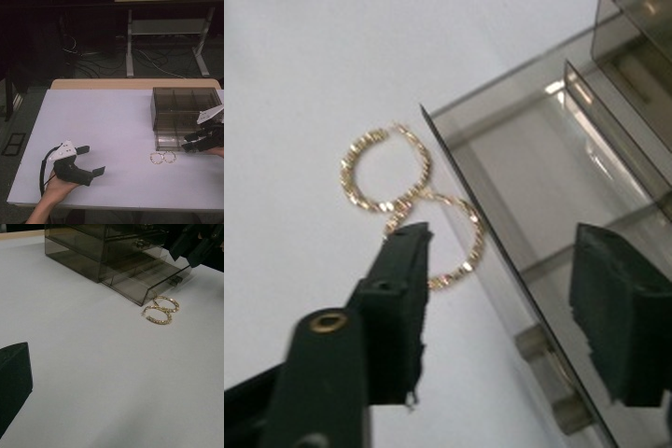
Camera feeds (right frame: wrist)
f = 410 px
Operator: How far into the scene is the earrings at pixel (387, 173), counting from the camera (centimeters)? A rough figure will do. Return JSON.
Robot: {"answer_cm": 19}
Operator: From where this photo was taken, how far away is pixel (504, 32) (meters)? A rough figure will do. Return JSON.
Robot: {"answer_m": 0.21}
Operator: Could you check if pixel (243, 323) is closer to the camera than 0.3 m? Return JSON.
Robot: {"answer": true}
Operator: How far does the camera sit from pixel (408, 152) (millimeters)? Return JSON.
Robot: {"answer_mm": 196}
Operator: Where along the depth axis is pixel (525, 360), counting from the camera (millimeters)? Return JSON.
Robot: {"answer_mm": 151}
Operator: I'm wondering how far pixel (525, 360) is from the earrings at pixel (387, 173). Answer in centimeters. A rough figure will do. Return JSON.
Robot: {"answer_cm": 10}
